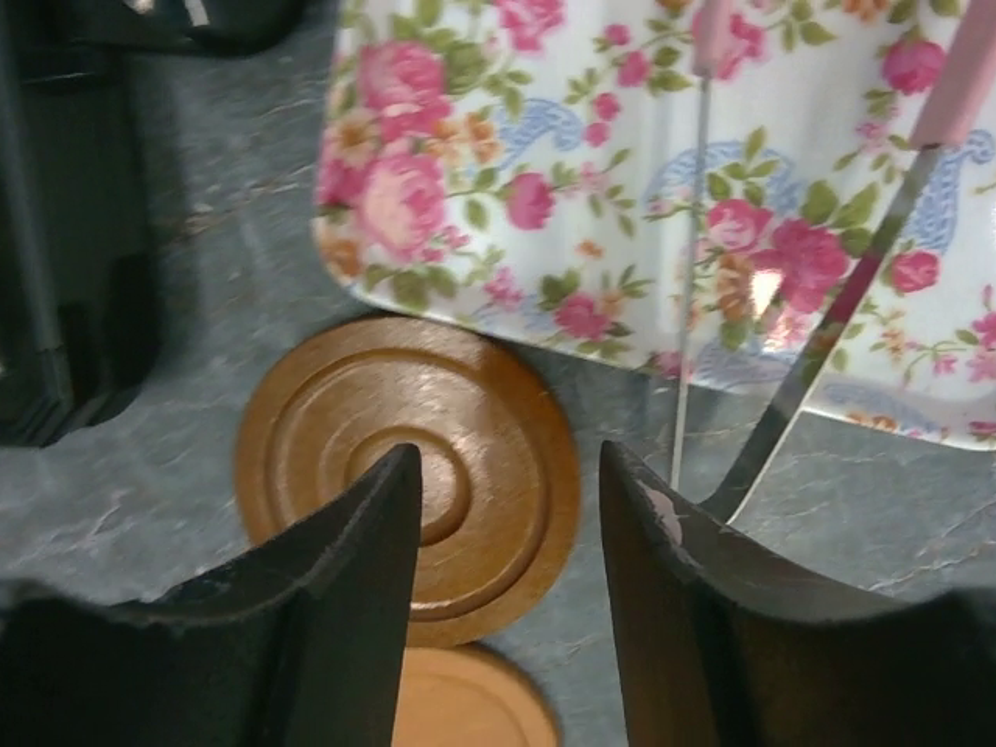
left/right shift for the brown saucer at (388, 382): 1.4 in to the left.
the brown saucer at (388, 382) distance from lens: 8.0 in.
